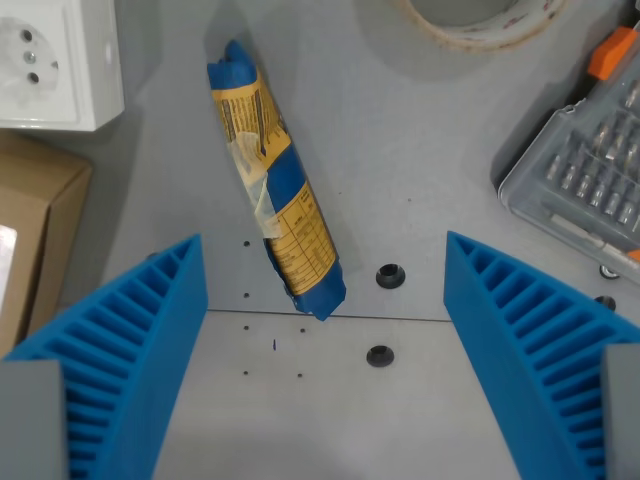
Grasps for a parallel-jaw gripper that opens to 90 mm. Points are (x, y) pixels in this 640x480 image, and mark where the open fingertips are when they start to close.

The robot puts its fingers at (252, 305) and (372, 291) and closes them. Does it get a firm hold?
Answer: No

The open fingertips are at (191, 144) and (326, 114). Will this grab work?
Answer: Yes

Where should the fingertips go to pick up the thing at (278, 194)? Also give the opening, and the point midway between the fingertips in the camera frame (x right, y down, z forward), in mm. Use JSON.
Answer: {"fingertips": [[237, 199], [324, 169]], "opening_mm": 51, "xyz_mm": [-23, -34, 332]}

